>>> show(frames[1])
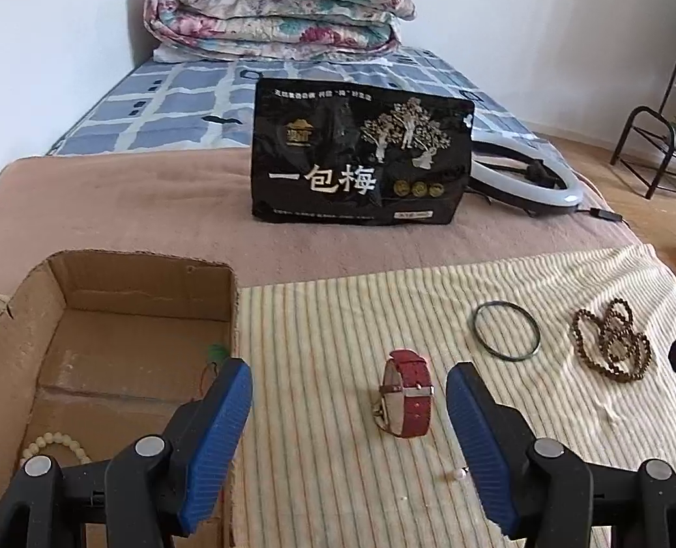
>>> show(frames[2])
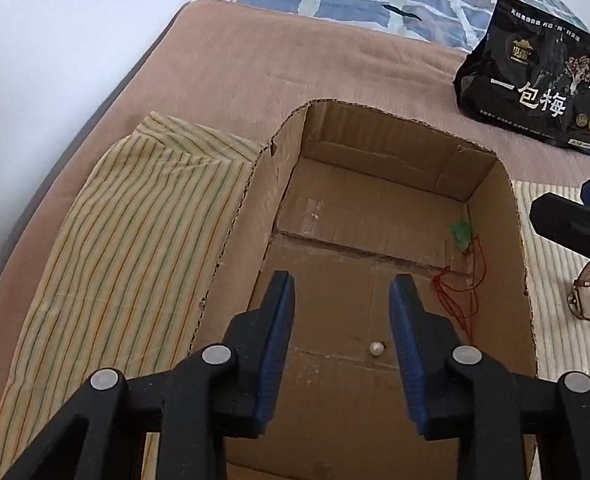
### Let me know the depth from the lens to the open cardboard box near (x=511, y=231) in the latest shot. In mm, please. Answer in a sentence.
Relative to the camera, the open cardboard box near (x=511, y=231) in the latest shot sits at a depth of 226 mm.

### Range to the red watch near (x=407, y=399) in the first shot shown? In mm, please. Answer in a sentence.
The z-distance from the camera to the red watch near (x=407, y=399) in the first shot shown is 232 mm.

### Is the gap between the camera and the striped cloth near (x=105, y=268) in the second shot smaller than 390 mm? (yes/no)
Yes.

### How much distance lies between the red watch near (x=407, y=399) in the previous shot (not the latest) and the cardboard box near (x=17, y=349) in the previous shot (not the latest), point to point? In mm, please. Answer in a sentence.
The red watch near (x=407, y=399) in the previous shot (not the latest) and the cardboard box near (x=17, y=349) in the previous shot (not the latest) are 275 mm apart.

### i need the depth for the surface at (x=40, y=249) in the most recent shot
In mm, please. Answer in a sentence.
The estimated depth of the surface at (x=40, y=249) in the most recent shot from the camera is 246 mm.

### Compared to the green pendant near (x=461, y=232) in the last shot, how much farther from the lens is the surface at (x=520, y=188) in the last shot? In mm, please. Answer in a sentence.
Depth-wise, the surface at (x=520, y=188) in the last shot exceeds the green pendant near (x=461, y=232) in the last shot by 47 mm.

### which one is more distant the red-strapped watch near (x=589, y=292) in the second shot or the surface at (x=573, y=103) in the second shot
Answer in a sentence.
Between the red-strapped watch near (x=589, y=292) in the second shot and the surface at (x=573, y=103) in the second shot, the object deeper in the scene is the surface at (x=573, y=103) in the second shot.

